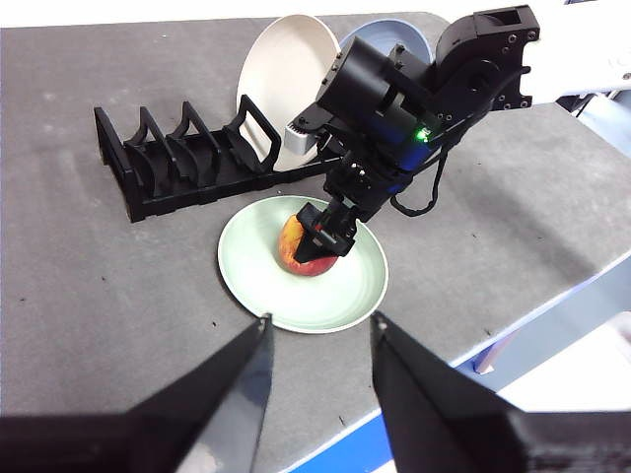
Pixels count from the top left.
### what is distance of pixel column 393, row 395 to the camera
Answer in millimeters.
106

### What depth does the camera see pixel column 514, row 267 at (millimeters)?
621

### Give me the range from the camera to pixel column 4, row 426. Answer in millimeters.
56

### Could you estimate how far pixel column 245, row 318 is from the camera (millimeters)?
478

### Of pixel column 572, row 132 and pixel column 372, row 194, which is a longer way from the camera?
pixel column 572, row 132

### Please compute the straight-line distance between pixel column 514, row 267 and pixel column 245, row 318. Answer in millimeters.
378

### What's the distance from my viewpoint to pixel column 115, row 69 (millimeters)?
709

